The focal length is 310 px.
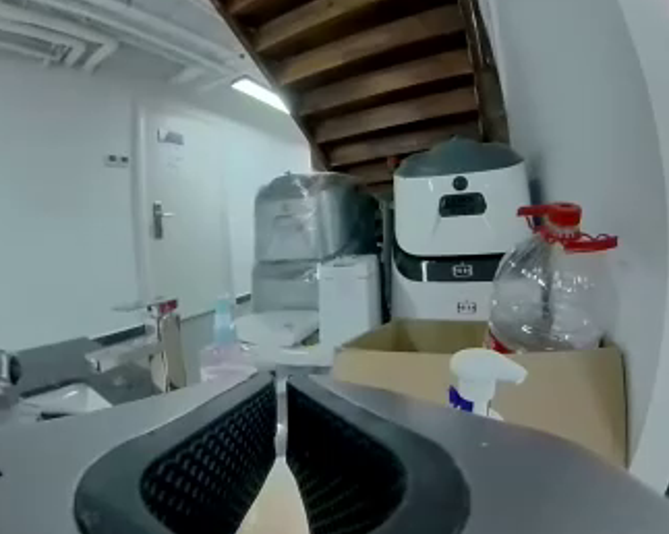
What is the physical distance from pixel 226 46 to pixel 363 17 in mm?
1283

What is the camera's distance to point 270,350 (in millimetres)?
1055

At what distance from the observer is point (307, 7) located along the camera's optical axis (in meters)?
1.339

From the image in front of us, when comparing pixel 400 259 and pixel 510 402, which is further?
pixel 400 259

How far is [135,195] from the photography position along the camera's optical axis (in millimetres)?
2171

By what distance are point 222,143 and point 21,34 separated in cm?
207.7

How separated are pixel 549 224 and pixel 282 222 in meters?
1.115

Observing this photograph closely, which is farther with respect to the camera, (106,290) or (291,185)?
(106,290)

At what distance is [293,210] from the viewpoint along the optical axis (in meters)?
1.419

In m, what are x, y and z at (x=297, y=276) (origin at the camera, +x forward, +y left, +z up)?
(1.438, 0.169, -0.045)

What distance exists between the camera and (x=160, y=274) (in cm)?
242.1

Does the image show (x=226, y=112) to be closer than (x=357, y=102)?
No

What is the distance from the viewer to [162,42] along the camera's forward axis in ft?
5.475

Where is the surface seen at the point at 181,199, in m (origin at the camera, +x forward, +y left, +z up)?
(2.564, 1.378, 0.590)

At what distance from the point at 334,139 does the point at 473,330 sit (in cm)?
167.4

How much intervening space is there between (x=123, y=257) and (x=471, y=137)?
106.02 inches

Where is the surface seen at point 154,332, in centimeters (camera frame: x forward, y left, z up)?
(42.2, 26.4, -10.5)

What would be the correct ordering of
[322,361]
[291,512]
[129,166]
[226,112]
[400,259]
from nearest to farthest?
[291,512] → [322,361] → [400,259] → [129,166] → [226,112]

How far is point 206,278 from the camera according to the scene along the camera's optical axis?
286.1 cm

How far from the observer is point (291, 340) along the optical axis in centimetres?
105.8

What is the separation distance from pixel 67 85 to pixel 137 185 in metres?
0.968

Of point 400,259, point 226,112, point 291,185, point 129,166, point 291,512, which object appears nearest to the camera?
point 291,512

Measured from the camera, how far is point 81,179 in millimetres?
1771
